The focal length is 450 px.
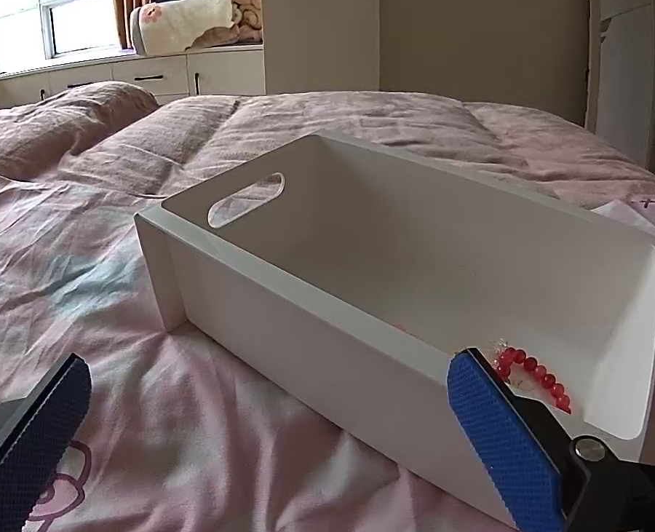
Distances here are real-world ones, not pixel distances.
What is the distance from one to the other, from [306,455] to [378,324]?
0.342 feet

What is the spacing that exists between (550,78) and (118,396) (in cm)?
169.9

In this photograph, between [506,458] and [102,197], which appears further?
[102,197]

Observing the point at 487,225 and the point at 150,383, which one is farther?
the point at 487,225

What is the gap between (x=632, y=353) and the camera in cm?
21.6

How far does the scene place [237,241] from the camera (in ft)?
1.10

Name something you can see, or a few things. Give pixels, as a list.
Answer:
- red bracelet [534, 377]

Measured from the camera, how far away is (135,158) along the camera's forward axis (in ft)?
1.81

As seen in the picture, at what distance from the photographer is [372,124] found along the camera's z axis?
0.70m

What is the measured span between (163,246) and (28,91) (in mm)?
2089

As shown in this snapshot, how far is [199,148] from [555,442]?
64.9 cm

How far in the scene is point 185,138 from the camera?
65.1 cm

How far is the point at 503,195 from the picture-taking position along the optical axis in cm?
28.4

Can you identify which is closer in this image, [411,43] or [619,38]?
[411,43]

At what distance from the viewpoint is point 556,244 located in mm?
274

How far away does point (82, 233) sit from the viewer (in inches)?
15.05

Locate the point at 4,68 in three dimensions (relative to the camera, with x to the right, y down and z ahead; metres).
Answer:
(-1.951, -1.199, 2.006)

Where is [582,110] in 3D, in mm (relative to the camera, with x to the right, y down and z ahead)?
(1019, -570, 1470)
